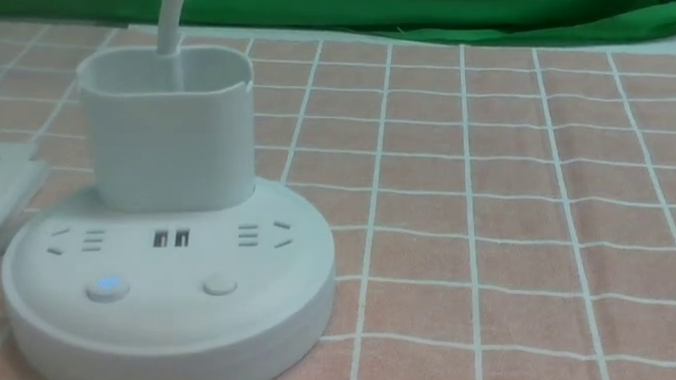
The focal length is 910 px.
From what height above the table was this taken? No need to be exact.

24 cm.

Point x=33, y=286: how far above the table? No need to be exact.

3 cm.

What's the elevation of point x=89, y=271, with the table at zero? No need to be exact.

3 cm.

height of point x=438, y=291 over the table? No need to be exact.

0 cm.

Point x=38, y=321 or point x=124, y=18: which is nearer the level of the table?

Point x=124, y=18.

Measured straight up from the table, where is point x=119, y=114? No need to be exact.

7 cm.

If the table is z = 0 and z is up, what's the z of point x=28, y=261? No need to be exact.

3 cm.

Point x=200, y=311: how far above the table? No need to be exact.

3 cm.

